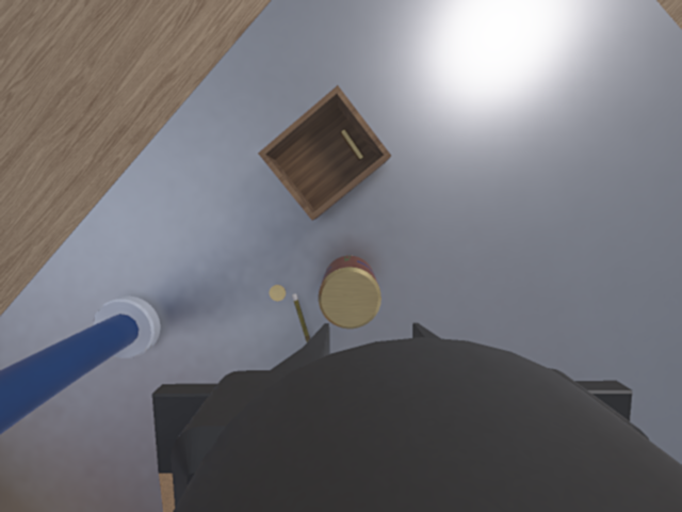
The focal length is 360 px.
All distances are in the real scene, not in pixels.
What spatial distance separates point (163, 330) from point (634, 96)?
0.739 meters

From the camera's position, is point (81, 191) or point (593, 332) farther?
point (81, 191)

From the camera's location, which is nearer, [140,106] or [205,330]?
[205,330]

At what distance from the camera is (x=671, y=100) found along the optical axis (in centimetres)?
49.0

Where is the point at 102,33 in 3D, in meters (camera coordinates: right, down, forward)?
(-0.785, -0.732, 1.201)

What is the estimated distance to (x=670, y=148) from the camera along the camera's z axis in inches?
19.60

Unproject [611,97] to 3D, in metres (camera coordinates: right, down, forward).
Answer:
(0.364, -0.213, 0.490)

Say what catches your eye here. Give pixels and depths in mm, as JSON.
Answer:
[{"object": "pen", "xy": [301, 317], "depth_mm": 532}, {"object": "bin", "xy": [324, 154], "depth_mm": 504}, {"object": "coin", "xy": [277, 292], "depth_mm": 533}, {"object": "can", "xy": [350, 292], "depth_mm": 421}]

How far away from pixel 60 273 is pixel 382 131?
0.512 m

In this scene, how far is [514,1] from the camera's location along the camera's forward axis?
0.477 m

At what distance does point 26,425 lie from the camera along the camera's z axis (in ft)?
1.875

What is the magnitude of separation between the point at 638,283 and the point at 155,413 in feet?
2.113

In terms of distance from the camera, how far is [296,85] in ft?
1.626

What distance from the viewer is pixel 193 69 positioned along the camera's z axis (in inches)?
47.67

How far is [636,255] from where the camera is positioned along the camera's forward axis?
0.518 m

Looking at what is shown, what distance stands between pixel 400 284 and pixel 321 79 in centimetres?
30.4

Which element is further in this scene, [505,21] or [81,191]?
[81,191]

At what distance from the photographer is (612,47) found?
1.581ft
